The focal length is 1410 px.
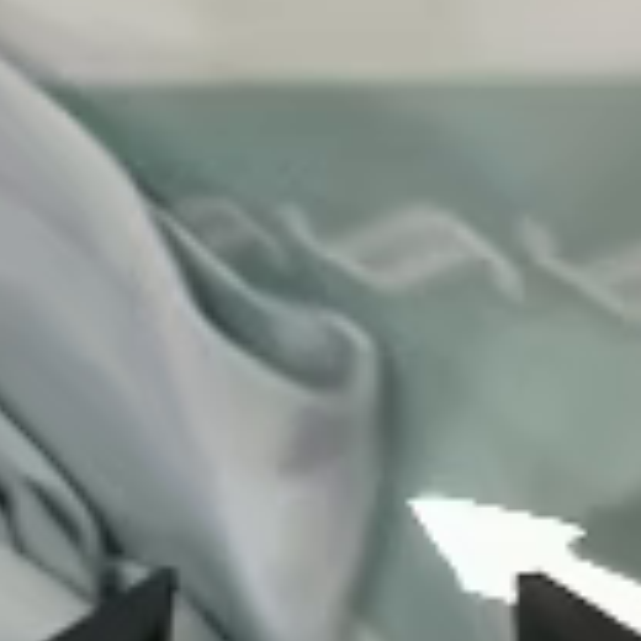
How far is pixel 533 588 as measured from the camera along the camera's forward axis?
0.188 metres

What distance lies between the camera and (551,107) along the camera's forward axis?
0.166 meters

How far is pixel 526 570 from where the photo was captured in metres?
0.193

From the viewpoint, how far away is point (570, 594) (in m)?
0.183
